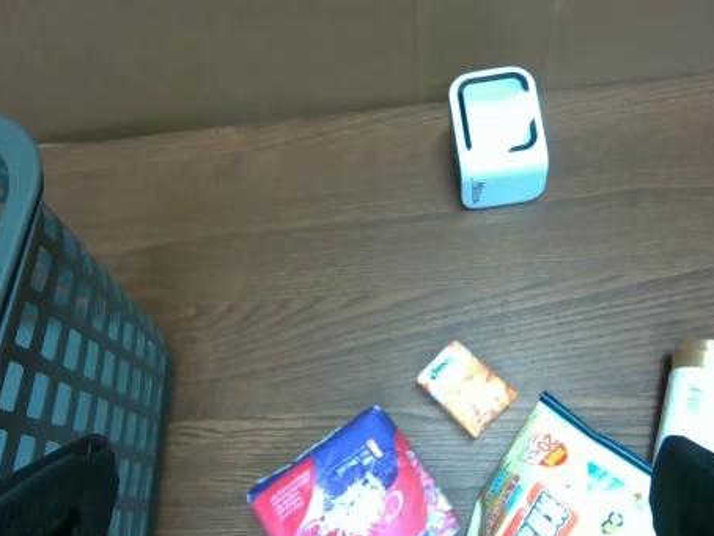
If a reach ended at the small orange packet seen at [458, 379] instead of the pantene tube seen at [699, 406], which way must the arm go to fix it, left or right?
right
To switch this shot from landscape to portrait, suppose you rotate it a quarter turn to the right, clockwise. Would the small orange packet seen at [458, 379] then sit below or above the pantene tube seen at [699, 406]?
above
